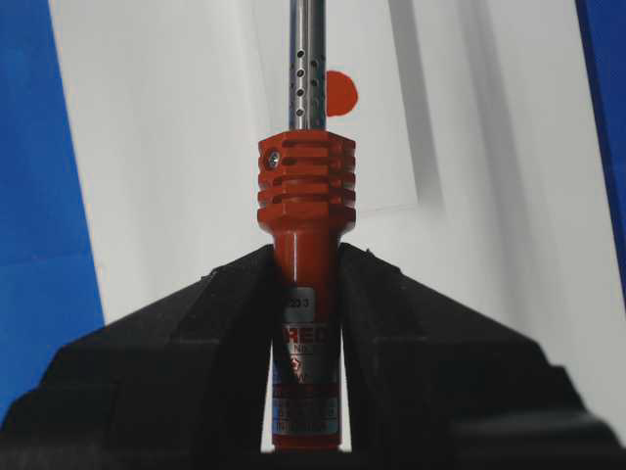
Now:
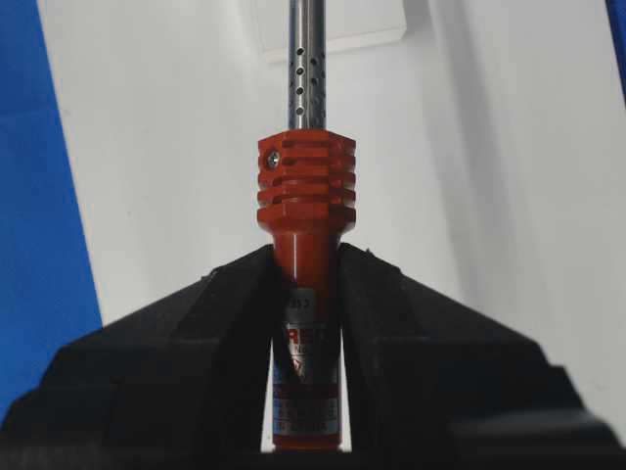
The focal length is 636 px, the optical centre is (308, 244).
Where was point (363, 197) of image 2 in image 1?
hidden
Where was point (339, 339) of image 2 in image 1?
on the gripper
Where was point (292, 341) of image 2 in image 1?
moved
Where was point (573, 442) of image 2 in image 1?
on the gripper
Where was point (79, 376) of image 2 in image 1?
on the gripper
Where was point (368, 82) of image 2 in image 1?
[390, 247]
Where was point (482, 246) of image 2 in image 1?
hidden
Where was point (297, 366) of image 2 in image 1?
moved
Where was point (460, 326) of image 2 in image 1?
on the gripper
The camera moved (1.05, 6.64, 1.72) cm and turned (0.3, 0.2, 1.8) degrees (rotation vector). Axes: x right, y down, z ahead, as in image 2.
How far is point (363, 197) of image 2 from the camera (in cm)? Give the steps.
In image 1: hidden, so can't triangulate
Depth by eye ≈ 25.5 cm
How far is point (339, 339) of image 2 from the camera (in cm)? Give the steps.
In image 1: it moves with the camera, so can't triangulate
Depth by eye ≈ 15.0 cm
